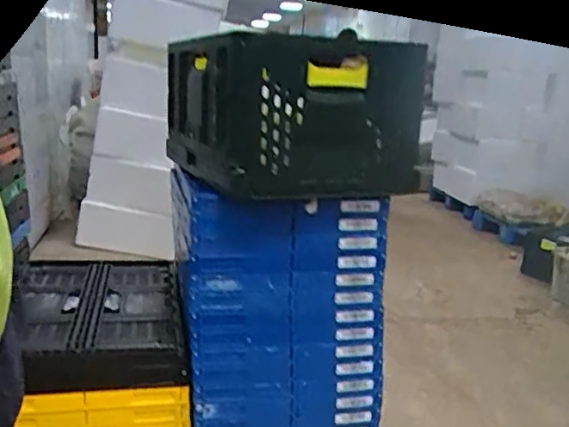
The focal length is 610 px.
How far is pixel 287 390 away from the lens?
1.241m

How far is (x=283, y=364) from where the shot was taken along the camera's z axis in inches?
48.53

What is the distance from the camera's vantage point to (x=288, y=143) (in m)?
1.112

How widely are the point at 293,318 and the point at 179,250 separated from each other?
0.303m

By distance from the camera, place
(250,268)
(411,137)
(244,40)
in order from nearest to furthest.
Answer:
(244,40) → (250,268) → (411,137)

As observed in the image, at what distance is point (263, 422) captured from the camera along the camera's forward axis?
123.6 cm

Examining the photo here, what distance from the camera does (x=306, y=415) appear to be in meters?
1.253

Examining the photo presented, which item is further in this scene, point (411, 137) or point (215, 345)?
point (411, 137)

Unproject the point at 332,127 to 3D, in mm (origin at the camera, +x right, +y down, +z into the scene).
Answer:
(89, -158, 1125)

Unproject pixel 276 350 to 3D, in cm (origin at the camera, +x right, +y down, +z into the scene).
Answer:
(-1.6, 27.6, 122.1)

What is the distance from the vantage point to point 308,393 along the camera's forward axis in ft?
4.087

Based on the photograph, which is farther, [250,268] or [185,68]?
[185,68]

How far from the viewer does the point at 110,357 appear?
45.56 inches

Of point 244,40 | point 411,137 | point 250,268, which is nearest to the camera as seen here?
point 244,40

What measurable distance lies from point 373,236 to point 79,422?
2.222 feet

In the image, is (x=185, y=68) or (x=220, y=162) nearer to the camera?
(x=220, y=162)

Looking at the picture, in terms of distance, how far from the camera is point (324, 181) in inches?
45.11

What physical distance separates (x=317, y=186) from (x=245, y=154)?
0.490ft

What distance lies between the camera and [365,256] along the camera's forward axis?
1.208m

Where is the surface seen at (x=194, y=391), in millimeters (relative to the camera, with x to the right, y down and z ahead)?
(-179, 351, 1203)

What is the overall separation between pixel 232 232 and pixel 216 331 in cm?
19.9

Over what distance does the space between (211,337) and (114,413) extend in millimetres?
242

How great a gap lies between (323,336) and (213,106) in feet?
1.677
